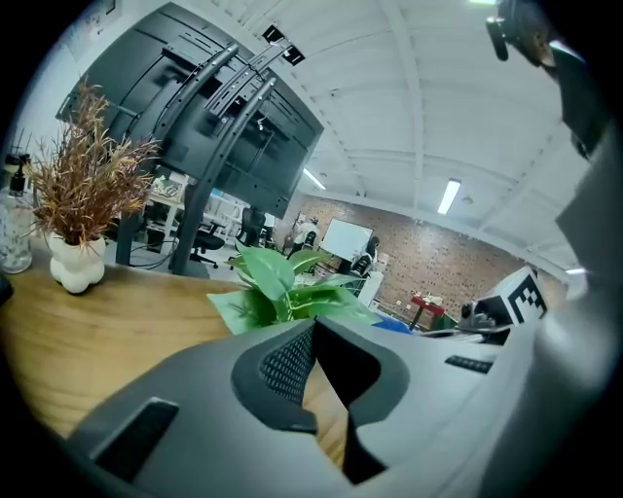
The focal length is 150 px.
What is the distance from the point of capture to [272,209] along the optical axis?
711mm

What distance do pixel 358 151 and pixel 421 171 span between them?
3.910ft

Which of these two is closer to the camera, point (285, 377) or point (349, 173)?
point (285, 377)

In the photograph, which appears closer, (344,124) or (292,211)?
(344,124)

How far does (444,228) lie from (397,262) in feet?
4.547

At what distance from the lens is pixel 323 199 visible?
4344 mm

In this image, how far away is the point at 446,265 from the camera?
253.4 centimetres

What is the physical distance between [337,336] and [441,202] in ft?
10.341

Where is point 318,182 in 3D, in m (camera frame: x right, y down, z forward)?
(0.178, -1.785, 3.776)

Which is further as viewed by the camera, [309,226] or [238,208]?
[309,226]

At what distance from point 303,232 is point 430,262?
116.92 inches

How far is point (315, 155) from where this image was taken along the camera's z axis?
2.963 meters

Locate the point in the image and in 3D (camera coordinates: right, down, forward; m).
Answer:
[312,326], at (0.001, 0.054, 0.095)

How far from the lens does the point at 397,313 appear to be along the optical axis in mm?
2791

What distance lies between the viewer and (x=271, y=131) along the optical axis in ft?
1.890

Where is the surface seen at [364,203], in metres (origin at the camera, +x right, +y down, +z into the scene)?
(1.402, -1.194, 3.730)

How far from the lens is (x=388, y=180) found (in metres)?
2.792

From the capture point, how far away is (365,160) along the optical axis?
101.14 inches
